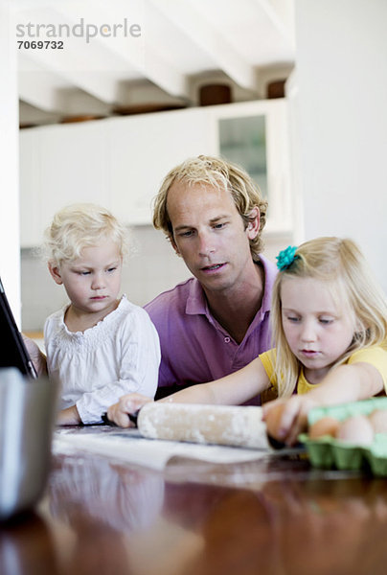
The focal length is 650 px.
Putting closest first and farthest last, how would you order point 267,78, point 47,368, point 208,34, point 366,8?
point 47,368, point 366,8, point 208,34, point 267,78

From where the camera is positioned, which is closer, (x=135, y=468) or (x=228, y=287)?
(x=135, y=468)

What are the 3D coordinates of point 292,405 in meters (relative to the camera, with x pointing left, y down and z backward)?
(-0.11, 0.14, -0.75)

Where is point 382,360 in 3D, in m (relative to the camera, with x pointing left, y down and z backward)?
(-0.34, 0.13, -1.15)

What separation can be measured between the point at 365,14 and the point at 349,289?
1.35 metres

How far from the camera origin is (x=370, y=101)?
2.19 m

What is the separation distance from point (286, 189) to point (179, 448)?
4163mm

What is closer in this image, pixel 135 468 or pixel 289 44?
pixel 135 468

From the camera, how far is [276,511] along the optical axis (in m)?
0.51

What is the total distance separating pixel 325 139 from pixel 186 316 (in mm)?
868

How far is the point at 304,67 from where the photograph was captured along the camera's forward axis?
224cm

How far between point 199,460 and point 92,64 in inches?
167

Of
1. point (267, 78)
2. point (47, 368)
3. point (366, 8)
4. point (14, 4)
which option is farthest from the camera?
point (267, 78)

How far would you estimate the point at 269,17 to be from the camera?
12.6ft

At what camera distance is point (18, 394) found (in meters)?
0.46

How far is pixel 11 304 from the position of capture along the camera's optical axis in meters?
2.95

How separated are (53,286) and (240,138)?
2.07m

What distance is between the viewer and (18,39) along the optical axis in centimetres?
388

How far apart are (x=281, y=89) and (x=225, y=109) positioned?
1.49 ft

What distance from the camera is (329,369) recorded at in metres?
1.28

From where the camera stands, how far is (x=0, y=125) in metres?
3.03

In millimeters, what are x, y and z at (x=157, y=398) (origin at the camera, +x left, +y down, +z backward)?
(93, 285, -1671)

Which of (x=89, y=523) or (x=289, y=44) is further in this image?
(x=289, y=44)
